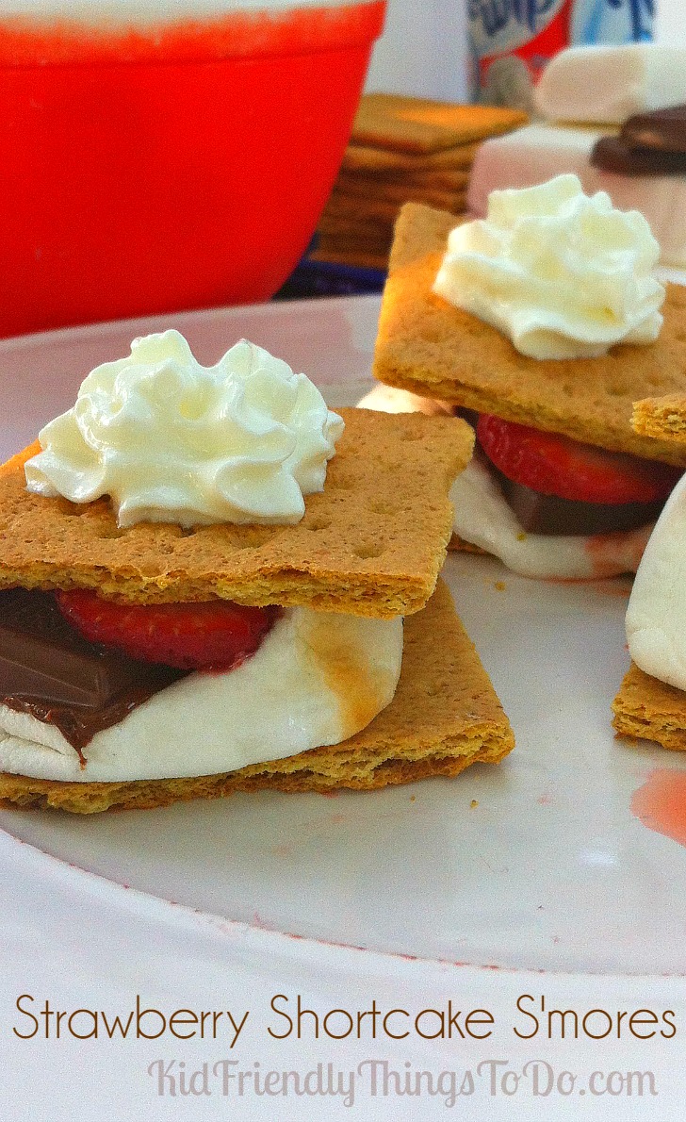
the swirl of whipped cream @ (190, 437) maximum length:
45 mm
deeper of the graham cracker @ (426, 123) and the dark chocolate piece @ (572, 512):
the graham cracker
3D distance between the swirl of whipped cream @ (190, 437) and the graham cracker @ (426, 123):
250 mm
